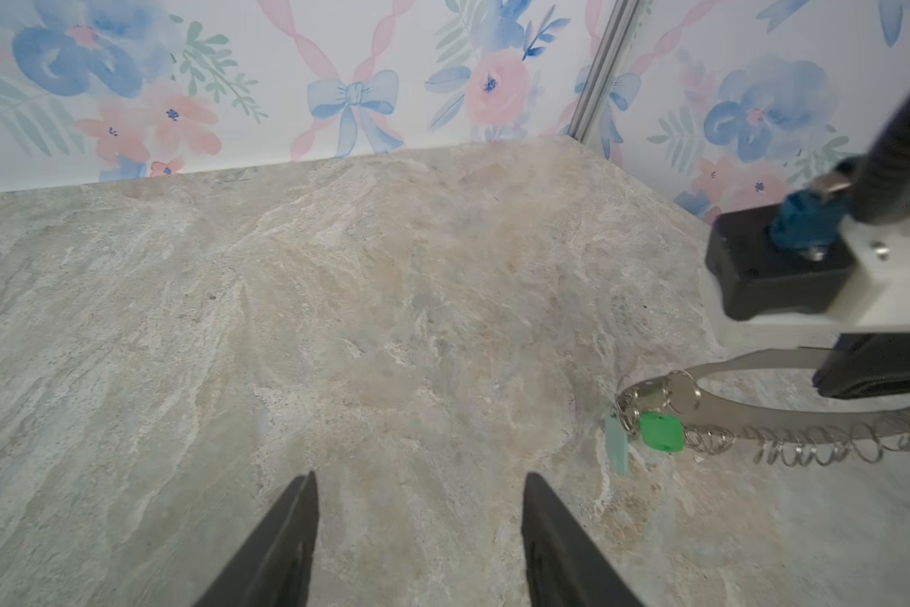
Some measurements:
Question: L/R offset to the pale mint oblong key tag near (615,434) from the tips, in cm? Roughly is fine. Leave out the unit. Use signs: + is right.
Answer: 16

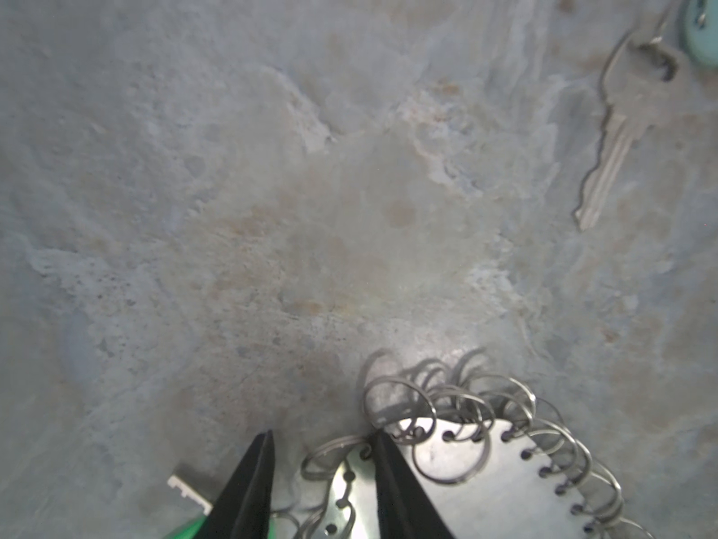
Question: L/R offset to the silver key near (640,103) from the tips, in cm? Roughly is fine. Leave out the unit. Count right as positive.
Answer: 9

